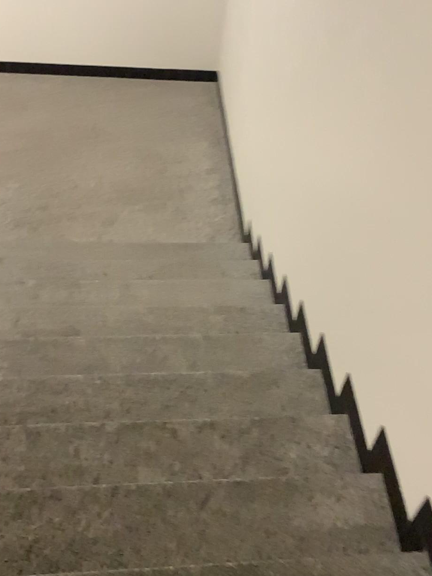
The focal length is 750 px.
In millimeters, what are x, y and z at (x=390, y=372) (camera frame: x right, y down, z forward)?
(491, 238, 2114)

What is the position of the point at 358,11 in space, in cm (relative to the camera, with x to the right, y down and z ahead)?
(45, -88, 237)

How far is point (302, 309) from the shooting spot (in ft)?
10.3

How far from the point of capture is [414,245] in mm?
1937

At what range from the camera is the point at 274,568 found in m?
1.86

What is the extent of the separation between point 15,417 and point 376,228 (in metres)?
1.32

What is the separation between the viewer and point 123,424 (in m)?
2.49

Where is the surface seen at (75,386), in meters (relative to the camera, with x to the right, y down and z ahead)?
(-0.51, 0.35, 2.72)

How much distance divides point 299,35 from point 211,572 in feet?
7.19

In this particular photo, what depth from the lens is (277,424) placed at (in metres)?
2.54

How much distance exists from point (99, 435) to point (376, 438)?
875 mm

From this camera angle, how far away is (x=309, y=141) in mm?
2953

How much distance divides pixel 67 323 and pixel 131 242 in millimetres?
1118

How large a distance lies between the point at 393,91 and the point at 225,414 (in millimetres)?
1200

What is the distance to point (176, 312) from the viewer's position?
132 inches

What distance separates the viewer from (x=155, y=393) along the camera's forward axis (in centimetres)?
269

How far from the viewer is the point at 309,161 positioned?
9.70 feet
